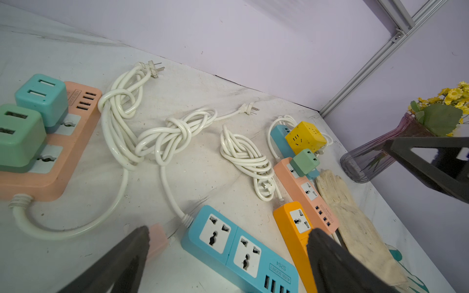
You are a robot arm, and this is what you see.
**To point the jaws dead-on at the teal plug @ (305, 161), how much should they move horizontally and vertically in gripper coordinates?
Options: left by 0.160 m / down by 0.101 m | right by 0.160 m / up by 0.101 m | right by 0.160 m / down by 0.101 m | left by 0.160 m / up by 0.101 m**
right by 0.160 m / down by 0.101 m

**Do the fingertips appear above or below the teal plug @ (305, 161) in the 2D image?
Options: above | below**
below

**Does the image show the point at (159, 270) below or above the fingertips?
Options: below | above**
below

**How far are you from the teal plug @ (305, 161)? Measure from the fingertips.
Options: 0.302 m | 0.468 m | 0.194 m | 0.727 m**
0.302 m

